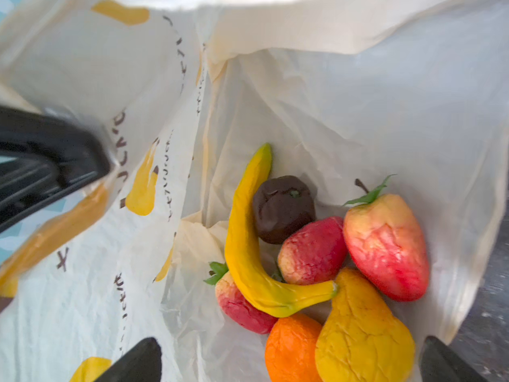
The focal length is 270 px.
Q: Which sideways error, left or right from the camera's view, does the yellow pear-shaped fruit located at x=365, y=343 have when the gripper is the reference?
A: Right
Q: To slide the yellow pear-shaped fruit located at x=365, y=343 away from the dark brown fruit located at x=282, y=207, which way should I push it, right or left, from the camera's view?
A: Right
